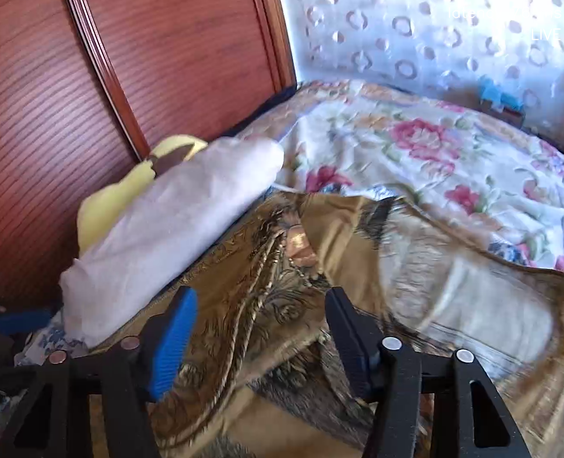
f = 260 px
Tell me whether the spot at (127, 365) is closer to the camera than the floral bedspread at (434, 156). Yes
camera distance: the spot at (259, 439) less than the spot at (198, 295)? Yes
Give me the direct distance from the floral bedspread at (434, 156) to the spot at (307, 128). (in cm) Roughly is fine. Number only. 42
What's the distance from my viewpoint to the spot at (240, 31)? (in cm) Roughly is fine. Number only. 78
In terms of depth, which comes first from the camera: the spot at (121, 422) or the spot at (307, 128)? spot at (121, 422)
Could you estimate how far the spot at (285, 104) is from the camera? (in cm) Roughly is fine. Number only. 99
